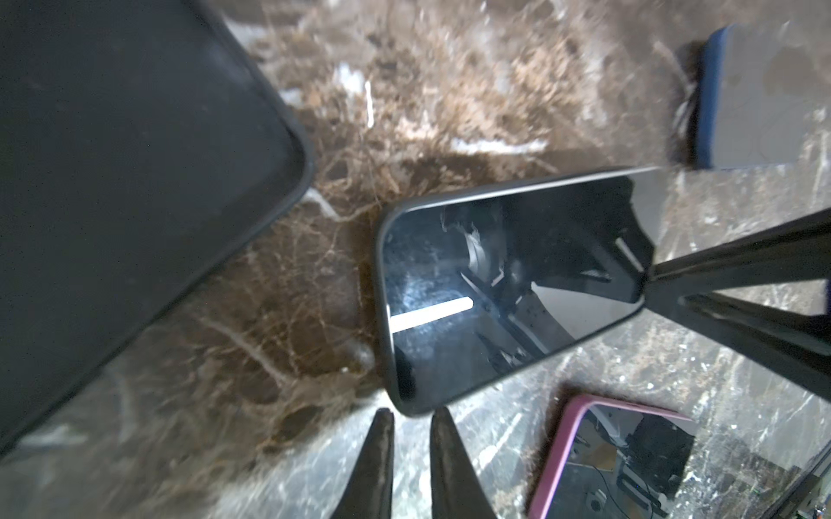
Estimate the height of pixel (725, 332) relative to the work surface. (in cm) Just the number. 4.1
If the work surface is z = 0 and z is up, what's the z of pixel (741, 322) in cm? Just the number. 4.3
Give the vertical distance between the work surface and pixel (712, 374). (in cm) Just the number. 0.0
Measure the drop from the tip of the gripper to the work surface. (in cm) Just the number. 1.8
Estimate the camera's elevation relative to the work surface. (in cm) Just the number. 9.7
